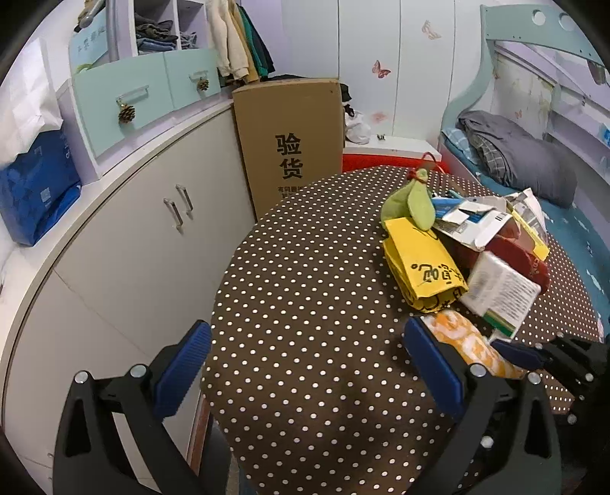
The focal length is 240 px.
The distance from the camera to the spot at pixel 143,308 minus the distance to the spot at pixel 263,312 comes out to 24.4 centimetres.
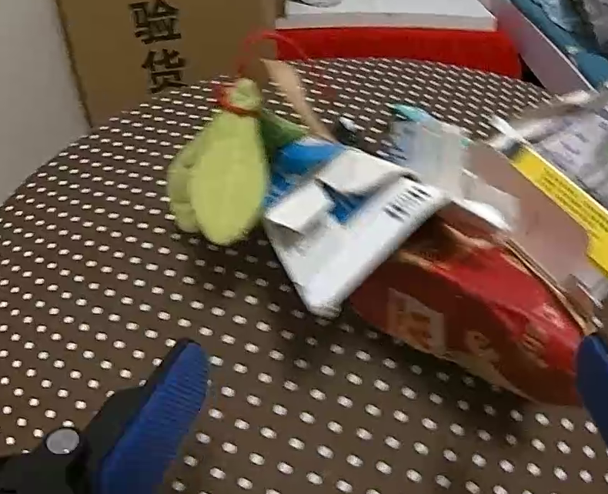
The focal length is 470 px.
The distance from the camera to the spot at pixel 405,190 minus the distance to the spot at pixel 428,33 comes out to -109.6 centimetres.
